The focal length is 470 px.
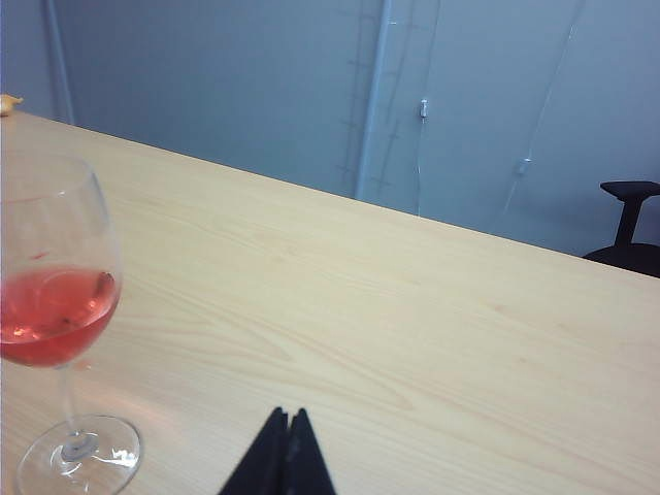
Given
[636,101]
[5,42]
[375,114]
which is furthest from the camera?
[5,42]

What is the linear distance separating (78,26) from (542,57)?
2.19 meters

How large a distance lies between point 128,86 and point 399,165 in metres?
1.47

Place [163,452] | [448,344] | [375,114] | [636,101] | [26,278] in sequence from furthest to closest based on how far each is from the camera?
[375,114], [636,101], [448,344], [163,452], [26,278]

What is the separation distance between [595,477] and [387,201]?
184.3 centimetres

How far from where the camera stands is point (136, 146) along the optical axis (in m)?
0.86

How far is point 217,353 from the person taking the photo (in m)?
0.41

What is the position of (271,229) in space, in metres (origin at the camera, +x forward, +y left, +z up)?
(0.634, 0.087, 0.022)

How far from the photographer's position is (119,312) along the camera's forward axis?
0.45m

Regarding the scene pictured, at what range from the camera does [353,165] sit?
2.14 meters

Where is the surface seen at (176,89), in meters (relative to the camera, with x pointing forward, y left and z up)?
(2.314, 0.781, 0.771)

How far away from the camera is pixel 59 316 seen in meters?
0.22

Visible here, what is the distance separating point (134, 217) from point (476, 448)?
1.623ft

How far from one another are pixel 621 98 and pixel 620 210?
423 millimetres

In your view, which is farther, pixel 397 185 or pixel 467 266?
pixel 397 185

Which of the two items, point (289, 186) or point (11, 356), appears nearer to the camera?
point (11, 356)

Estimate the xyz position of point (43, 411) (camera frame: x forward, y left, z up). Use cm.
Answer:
(34.1, 21.2, -12.0)

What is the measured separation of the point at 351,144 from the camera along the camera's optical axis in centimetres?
210.2

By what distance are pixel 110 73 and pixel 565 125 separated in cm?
216.8

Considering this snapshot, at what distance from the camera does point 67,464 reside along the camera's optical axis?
30.6 cm

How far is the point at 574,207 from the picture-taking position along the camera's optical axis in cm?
185.2

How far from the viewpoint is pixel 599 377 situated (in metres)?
0.45

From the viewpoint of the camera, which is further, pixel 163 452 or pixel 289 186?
pixel 289 186
